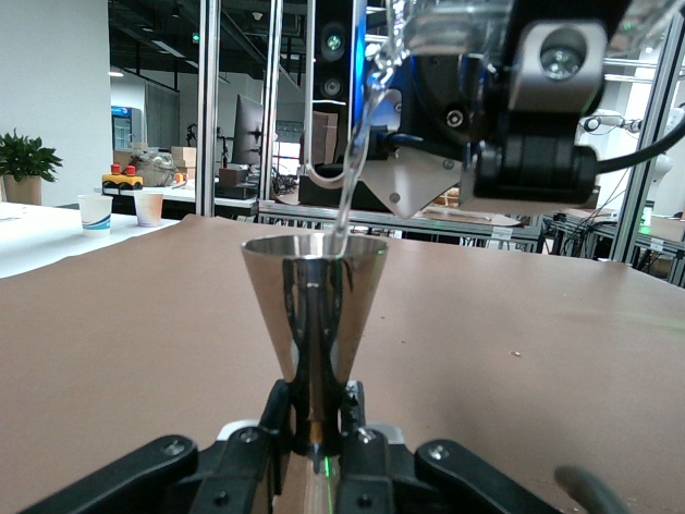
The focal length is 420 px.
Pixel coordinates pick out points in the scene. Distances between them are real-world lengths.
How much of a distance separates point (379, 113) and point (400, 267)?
0.655 m

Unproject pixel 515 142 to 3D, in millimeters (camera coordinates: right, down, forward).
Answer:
(60, -40, 145)

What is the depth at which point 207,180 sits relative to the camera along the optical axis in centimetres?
117.3

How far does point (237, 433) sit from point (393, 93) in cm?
17.1

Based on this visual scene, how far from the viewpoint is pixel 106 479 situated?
9.8 centimetres

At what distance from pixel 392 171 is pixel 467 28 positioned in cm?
9.2

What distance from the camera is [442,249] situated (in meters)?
1.088

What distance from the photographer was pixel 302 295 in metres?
0.120

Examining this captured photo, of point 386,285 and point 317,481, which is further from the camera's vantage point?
point 386,285

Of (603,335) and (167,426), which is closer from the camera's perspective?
(167,426)

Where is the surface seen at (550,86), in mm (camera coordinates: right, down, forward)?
(64, -53, 129)

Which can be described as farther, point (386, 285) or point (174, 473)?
point (386, 285)

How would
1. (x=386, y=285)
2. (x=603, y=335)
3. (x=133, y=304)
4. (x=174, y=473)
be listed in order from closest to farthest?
(x=174, y=473)
(x=133, y=304)
(x=603, y=335)
(x=386, y=285)

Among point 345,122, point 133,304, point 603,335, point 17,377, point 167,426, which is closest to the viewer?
point 345,122

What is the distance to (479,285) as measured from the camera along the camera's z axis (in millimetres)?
780

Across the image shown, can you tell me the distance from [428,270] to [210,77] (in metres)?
0.760

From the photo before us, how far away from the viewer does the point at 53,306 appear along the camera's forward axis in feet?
1.631

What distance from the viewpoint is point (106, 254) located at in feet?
2.444

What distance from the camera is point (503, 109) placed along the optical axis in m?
0.146

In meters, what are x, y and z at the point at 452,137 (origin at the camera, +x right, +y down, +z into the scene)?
(0.053, -0.058, 0.204)

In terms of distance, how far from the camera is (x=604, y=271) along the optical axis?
1.007m

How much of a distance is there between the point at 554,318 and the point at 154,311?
56.1 cm

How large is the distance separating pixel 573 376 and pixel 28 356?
53.8 centimetres
